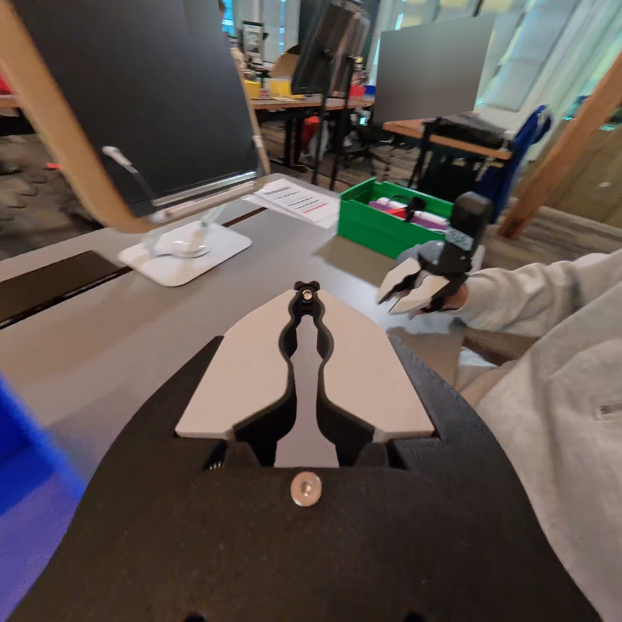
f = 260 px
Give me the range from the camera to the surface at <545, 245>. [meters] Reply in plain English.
Seen from the camera, the surface at <545, 245> lies at a depth of 2.623m.
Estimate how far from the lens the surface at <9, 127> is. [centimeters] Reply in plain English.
The z-distance from the camera to the surface at <9, 127> is 114.7cm.
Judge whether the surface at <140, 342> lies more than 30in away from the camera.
no
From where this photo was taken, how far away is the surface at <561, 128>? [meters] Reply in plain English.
The surface at <561, 128> has a depth from the camera of 3.089m.
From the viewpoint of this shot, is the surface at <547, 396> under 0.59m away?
yes
